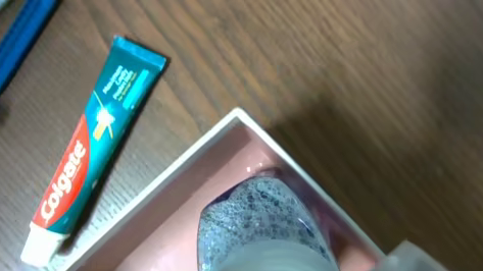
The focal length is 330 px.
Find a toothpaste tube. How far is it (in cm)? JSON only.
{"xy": [135, 65], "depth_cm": 20.3}
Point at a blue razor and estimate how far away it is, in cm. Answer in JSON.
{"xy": [5, 61], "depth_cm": 20.4}
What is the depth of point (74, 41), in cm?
21.0
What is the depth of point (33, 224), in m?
0.194
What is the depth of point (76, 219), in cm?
20.2
